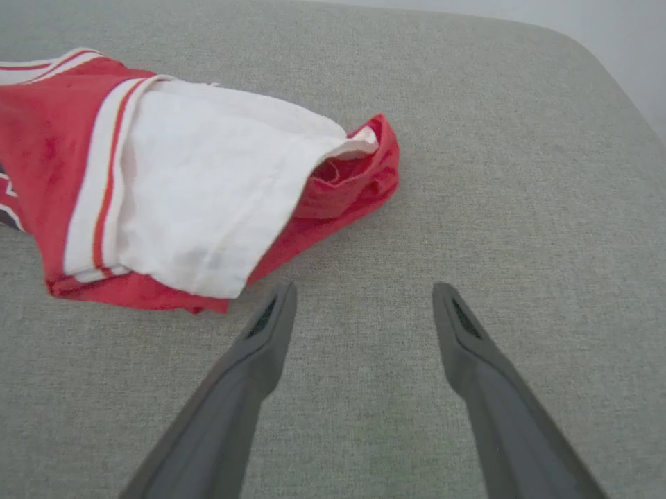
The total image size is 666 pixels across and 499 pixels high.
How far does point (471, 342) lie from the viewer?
0.082m

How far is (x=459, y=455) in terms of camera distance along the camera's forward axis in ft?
0.466

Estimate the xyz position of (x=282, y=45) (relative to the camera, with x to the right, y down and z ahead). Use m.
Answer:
(-0.041, -0.171, 0.303)

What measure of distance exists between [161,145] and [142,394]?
10.8 cm

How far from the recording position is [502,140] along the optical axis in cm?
24.3

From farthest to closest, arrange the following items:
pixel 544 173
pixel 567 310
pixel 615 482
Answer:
1. pixel 544 173
2. pixel 567 310
3. pixel 615 482

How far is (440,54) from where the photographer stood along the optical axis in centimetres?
31.0

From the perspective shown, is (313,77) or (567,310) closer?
(567,310)

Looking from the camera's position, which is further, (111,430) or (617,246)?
(617,246)

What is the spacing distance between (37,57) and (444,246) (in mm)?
332

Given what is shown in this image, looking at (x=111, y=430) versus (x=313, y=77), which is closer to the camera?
(x=111, y=430)

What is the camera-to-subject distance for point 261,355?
8.2 cm

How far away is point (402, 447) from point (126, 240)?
14.3 centimetres

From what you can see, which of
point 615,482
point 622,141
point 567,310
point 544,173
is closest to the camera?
point 615,482

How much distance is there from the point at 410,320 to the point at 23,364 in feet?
0.594

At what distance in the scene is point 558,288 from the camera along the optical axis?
18.0 cm

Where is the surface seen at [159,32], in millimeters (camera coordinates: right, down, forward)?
(-144, -182, 310)

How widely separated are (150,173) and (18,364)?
0.359 feet

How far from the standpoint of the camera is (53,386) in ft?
0.514

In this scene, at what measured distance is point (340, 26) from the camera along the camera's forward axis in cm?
33.1

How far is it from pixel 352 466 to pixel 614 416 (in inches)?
5.20

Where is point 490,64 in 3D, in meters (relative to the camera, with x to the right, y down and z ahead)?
(0.142, -0.167, 0.305)

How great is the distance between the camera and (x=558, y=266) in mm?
187
